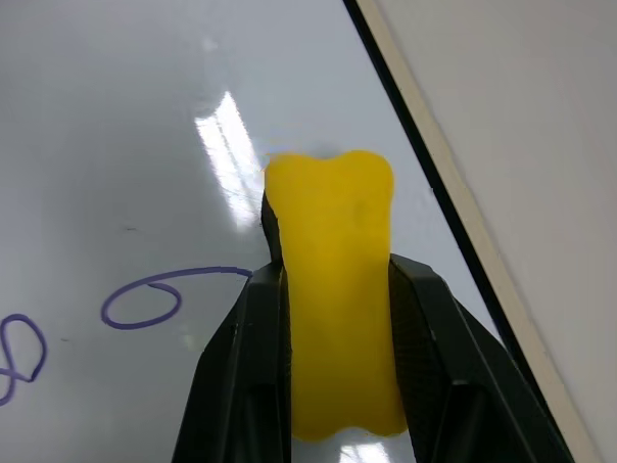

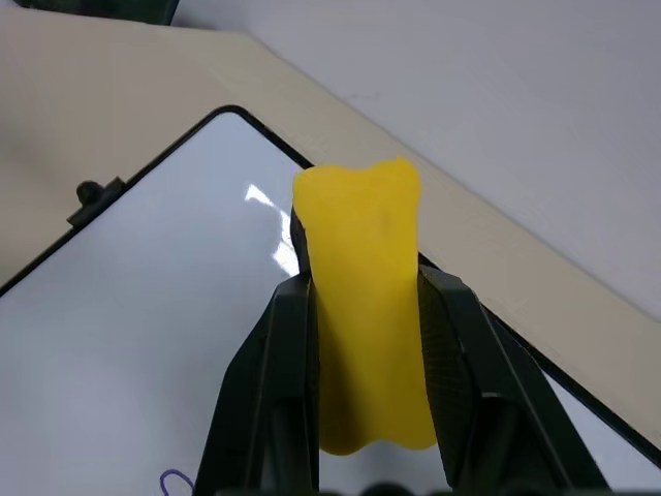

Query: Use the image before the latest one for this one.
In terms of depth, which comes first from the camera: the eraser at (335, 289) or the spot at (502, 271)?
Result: the eraser at (335, 289)
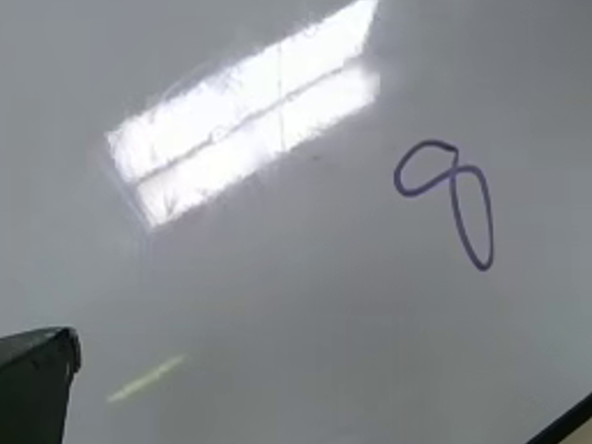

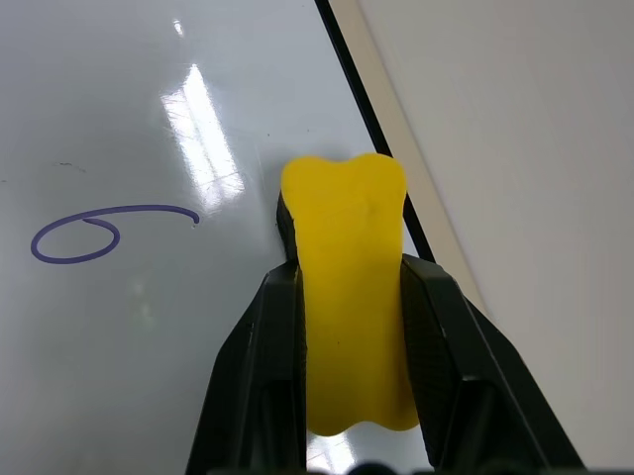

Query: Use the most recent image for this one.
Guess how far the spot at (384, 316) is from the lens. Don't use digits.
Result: nine centimetres
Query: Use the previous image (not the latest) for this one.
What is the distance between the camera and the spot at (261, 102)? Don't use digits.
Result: twenty centimetres
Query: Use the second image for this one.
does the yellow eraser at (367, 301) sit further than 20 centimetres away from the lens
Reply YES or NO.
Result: NO
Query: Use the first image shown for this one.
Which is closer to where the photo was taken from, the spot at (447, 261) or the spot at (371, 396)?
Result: the spot at (371, 396)
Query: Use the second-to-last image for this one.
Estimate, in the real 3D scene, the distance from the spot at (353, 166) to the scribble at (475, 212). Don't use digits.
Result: three centimetres
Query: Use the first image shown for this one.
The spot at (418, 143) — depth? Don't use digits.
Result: thirteen centimetres
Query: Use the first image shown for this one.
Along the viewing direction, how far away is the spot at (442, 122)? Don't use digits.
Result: thirteen centimetres
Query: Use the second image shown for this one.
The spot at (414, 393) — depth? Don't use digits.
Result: nine centimetres
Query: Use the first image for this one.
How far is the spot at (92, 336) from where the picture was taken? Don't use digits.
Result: eleven centimetres
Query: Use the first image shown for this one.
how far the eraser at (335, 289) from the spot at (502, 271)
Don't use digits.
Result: six centimetres
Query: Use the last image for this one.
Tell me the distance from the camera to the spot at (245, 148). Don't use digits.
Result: twelve centimetres
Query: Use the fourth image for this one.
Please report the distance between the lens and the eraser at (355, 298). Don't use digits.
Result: nine centimetres
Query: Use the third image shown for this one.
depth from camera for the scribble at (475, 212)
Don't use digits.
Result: twenty-two centimetres
